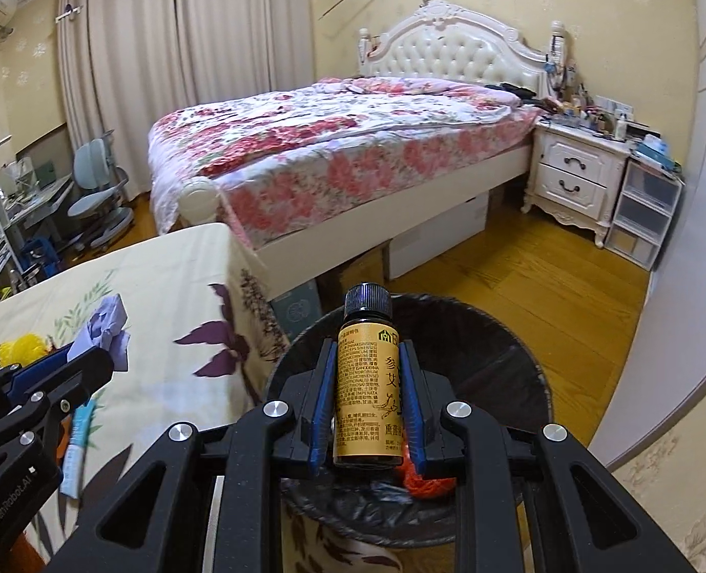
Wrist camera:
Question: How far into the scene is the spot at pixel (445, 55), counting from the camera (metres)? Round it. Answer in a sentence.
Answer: The distance between the camera and the spot at pixel (445, 55) comes out to 1.8 m.

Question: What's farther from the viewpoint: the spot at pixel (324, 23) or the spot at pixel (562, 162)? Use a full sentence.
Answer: Given the spot at pixel (324, 23) and the spot at pixel (562, 162), the farther one from the lens is the spot at pixel (324, 23).

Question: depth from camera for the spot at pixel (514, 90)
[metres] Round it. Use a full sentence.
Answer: Relative to the camera, the spot at pixel (514, 90) sits at a depth of 1.4 m.

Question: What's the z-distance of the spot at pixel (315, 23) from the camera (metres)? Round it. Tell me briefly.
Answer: The spot at pixel (315, 23) sits 2.5 m from the camera.

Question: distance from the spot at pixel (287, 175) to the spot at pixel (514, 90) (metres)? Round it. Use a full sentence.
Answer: As the crow flies, the spot at pixel (287, 175) to the spot at pixel (514, 90) is 1.5 m.

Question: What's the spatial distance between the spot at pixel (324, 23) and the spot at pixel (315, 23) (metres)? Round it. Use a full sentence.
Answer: The 3D distance between the spot at pixel (324, 23) and the spot at pixel (315, 23) comes to 0.1 m.

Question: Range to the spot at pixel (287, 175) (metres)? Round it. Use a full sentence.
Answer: From where the picture was taken, the spot at pixel (287, 175) is about 0.7 m away.

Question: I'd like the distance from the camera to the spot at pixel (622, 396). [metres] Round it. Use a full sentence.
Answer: The scene depth at the spot at pixel (622, 396) is 0.6 m.

